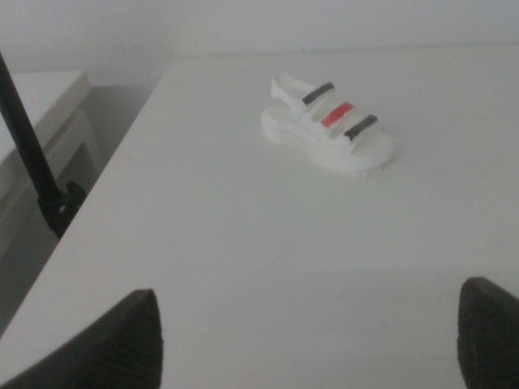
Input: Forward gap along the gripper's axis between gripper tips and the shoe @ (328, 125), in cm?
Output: 28.3
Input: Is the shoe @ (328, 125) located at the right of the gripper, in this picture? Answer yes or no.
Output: Yes
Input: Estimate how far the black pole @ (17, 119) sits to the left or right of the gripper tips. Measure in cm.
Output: 24.4 left
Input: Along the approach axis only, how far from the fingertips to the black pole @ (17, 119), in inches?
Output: 12.6
